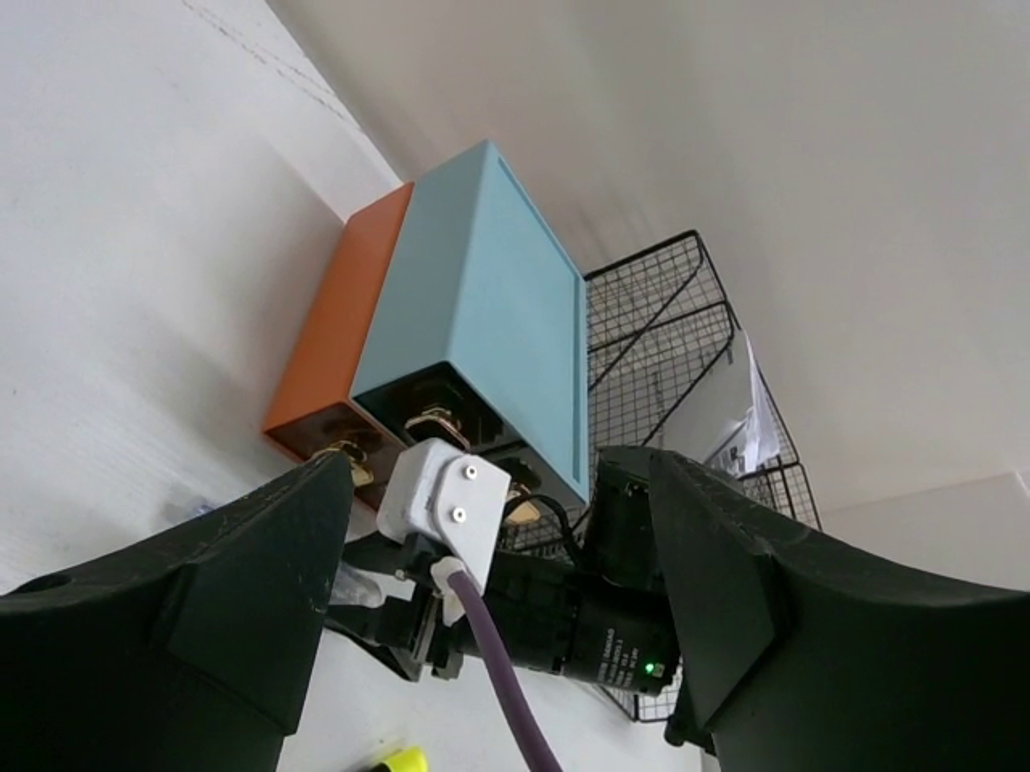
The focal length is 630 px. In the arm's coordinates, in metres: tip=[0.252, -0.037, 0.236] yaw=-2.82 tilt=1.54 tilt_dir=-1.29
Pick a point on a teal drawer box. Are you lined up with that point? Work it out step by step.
Teal drawer box: pixel (477, 336)
Going straight down, the gripper lands at: (5, 621)
Error right in the image: about 0.109 m
Error up in the image: about 0.163 m
Image right, in the arm's axes = (cos(yaw), sin(yaw)) = (cos(-2.82), sin(-2.82)) = (-0.949, -0.316)
Image up, in the arm's axes = (-sin(yaw), cos(yaw)) = (0.316, -0.949)
Move = error right * image right + error up * image up = 0.109 * (-0.949, -0.316) + 0.163 * (0.316, -0.949) = (-0.052, -0.189) m
Target = tip + move = (0.252, -0.037) + (-0.052, -0.189) = (0.200, -0.226) m
Length of the move = sqrt((-0.052)^2 + (-0.189)^2) = 0.196 m
Lined up (within 0.02 m)? 0.196 >= 0.02, so no
